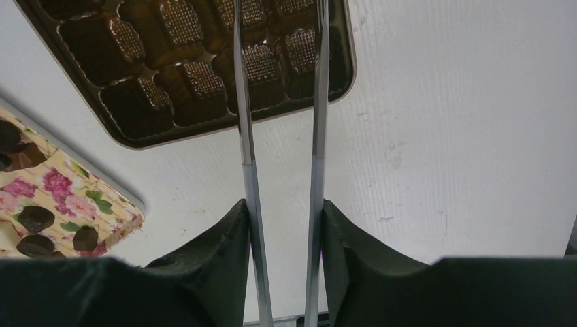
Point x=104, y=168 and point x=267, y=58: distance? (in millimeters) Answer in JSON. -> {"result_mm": 213}
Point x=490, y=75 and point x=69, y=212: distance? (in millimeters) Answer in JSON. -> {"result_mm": 446}
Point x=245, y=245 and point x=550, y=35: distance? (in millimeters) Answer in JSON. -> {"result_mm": 274}
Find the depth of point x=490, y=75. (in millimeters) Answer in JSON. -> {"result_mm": 239}
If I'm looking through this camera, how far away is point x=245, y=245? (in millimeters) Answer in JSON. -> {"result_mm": 113}
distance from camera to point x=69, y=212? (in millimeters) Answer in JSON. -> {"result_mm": 333}
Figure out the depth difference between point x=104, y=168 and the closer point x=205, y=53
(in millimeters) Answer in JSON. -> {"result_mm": 114}
